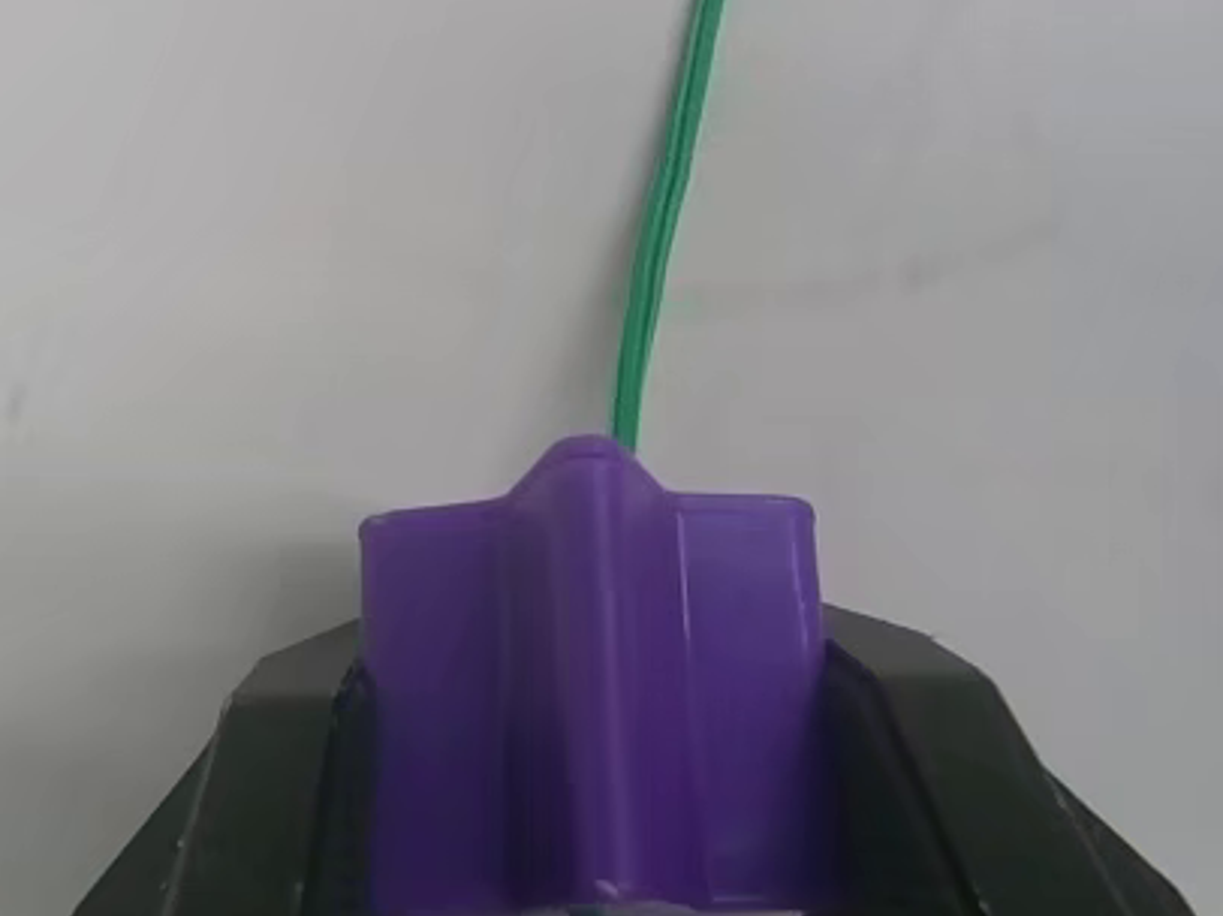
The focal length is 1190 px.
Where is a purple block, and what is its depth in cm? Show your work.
Pixel: (588, 640)
Opposite edges: (585, 437), (606, 913)
Size in the image = sqrt((606 - 585)^2 + (913 - 437)^2) = 476 px
Physical size: about 3.0 cm
Depth = focal length * physical size / size in the image = 1190 * 3.0 / 476 = 7.5 cm
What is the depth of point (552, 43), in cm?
12.5
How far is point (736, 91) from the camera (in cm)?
12.3
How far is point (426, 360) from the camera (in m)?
0.12
